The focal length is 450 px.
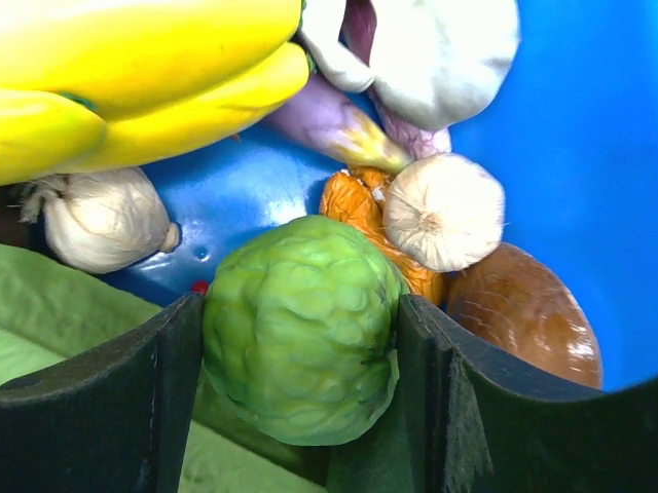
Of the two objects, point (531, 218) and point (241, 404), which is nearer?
point (241, 404)

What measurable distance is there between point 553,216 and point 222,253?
0.468 ft

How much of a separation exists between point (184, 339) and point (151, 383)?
0.02 m

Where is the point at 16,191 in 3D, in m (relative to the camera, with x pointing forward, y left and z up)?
(0.156, 0.110, 0.019)

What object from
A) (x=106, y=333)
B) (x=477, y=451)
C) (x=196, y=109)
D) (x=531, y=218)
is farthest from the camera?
(x=531, y=218)

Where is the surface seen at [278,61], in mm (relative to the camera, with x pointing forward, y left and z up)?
(119, 14, 49)

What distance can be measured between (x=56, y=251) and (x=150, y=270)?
0.05m

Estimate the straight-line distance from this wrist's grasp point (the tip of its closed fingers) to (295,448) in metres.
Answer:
0.07

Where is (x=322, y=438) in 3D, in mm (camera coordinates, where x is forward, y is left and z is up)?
(130, 2, -56)

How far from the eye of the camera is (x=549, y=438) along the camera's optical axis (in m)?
0.05

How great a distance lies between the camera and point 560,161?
0.16 metres

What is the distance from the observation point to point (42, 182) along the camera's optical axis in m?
0.16

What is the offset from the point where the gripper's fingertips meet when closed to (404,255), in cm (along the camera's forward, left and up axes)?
(4.4, -4.1, 1.5)

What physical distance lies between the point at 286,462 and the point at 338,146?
12.9 cm

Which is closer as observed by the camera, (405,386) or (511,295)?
(405,386)

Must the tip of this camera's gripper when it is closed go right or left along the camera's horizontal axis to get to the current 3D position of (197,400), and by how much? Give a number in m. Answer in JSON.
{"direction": "left", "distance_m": 0.040}

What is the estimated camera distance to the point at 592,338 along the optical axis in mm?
160

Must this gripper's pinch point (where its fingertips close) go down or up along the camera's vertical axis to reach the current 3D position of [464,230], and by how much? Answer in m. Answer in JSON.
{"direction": "up", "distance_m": 0.025}

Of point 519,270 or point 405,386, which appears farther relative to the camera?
point 519,270

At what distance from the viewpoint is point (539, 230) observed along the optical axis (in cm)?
17.7

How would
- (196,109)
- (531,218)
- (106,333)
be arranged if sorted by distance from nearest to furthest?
(196,109)
(106,333)
(531,218)

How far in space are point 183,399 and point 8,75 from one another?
0.08 metres

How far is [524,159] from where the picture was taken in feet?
0.57

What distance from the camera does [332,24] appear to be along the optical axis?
0.545 feet

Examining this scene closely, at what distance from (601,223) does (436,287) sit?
0.238ft

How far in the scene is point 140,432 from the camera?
0.09 metres

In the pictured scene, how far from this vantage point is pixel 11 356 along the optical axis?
0.14 metres
